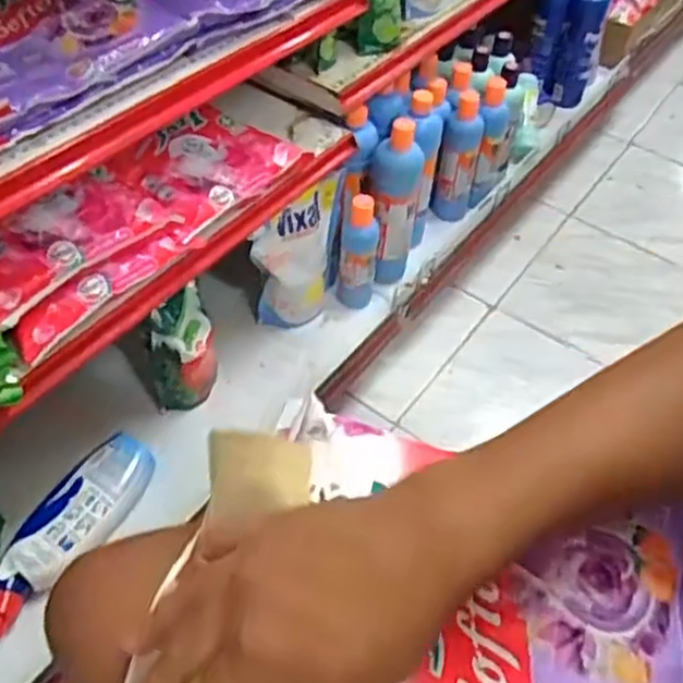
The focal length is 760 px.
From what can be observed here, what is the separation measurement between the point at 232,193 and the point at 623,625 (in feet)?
1.95

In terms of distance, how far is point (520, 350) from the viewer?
4.088ft

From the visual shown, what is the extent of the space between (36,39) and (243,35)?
0.20 metres

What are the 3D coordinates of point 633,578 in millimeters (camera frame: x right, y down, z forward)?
(138, 111, 383)

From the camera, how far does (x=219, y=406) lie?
1.00m

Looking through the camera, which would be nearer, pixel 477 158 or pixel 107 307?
pixel 107 307

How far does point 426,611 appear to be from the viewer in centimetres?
31.8

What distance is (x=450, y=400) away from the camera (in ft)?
3.82

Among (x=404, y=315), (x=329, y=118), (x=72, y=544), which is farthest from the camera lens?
(x=404, y=315)

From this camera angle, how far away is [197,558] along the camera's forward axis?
0.39 meters

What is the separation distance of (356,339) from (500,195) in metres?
0.41

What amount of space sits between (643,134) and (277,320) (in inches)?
38.34

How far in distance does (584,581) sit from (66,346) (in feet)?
1.68

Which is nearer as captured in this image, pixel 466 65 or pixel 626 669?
pixel 626 669

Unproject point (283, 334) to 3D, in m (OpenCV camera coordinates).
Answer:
(-0.084, -0.011, 1.087)

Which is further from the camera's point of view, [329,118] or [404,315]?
[404,315]

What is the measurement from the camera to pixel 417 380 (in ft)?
3.84

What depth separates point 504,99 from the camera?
3.920ft

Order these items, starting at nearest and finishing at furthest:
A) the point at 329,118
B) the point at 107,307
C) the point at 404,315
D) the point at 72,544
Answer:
1. the point at 107,307
2. the point at 72,544
3. the point at 329,118
4. the point at 404,315

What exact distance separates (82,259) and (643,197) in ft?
3.80

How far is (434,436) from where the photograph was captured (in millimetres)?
1136

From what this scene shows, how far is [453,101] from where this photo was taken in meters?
1.18

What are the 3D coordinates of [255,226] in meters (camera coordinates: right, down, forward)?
(-0.101, -0.135, 0.869)
